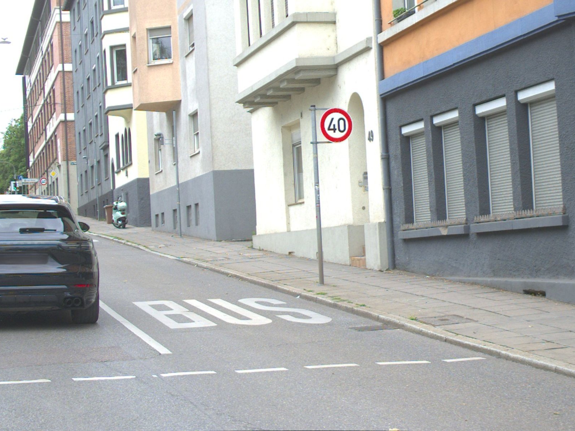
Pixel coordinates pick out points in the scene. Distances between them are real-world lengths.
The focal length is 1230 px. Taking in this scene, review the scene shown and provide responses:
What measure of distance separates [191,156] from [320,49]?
18.2 m

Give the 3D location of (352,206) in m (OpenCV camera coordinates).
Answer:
(1.31, -0.18, 24.91)

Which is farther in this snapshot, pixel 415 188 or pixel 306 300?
pixel 415 188

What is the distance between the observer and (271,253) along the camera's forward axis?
30.2 metres

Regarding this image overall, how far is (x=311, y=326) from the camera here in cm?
1558

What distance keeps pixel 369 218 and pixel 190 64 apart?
61.3ft

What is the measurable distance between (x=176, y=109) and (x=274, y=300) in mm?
24686

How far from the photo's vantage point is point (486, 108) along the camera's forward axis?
18437mm

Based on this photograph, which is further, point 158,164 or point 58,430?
point 158,164

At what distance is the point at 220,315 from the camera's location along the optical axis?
1714cm

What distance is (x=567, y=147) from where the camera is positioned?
16361 mm

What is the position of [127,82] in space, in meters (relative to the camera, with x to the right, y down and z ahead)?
(-7.11, -5.87, 54.63)

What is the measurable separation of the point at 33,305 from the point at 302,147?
15.4 m

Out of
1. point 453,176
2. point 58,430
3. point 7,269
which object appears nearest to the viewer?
point 58,430

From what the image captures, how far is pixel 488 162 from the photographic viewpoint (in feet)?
60.7

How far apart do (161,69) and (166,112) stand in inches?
219

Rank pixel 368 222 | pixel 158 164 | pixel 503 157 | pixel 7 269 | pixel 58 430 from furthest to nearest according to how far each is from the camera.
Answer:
pixel 158 164 > pixel 368 222 > pixel 503 157 > pixel 7 269 > pixel 58 430

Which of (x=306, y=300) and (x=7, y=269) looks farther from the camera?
(x=306, y=300)

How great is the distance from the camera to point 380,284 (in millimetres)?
19969

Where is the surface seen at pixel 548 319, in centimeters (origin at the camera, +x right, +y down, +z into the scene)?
(308, 122, 1451)

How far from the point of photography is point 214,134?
3823 centimetres

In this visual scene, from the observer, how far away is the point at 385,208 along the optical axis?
22.9 metres

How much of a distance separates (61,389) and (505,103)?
953cm
